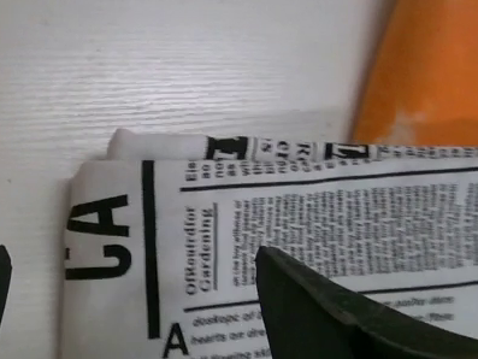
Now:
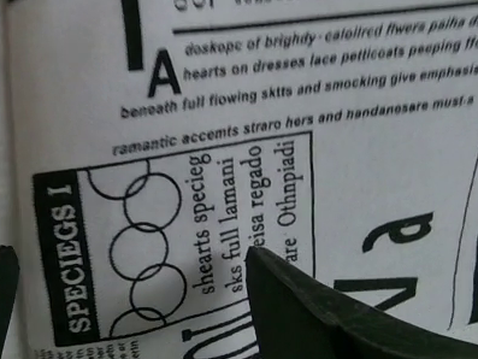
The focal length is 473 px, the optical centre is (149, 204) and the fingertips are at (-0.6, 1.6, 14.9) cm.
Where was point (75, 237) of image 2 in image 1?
out of view
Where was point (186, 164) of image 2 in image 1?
out of view
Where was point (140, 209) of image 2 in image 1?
out of view
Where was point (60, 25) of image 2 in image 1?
[100, 305]
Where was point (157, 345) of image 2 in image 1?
out of view
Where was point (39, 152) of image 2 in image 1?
out of view
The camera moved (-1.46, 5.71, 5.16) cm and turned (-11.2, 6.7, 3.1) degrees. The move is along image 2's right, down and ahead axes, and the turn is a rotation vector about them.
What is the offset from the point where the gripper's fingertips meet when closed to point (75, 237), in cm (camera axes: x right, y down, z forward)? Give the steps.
In image 1: out of view, so can't triangulate
Depth: about 14.8 cm
Right of the camera = (x - centre x) * depth / focal length = (75 - 149) * 14.8 / 473 = -2.3 cm
Down from the camera = (y - centre y) * depth / focal length = (237 - 204) * 14.8 / 473 = 1.0 cm
From the fingertips = (right, down, depth) - fingertips = (-2.3, 1.0, 14.8) - (-0.6, 1.6, 14.9) = (-1.7, -0.6, -0.1) cm
If I closed now, would that point be between the fingertips? yes
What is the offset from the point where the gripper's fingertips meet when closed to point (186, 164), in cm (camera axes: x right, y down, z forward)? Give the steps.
In image 1: out of view, so can't triangulate
Depth: about 15.2 cm
Right of the camera = (x - centre x) * depth / focal length = (186 - 149) * 15.2 / 473 = 1.2 cm
Down from the camera = (y - centre y) * depth / focal length = (164 - 204) * 15.2 / 473 = -1.3 cm
From the fingertips = (right, down, depth) - fingertips = (1.2, -1.3, 15.2) - (-0.6, 1.6, 14.9) = (1.8, -2.9, 0.3) cm
If I closed now, would that point be between the fingertips? no
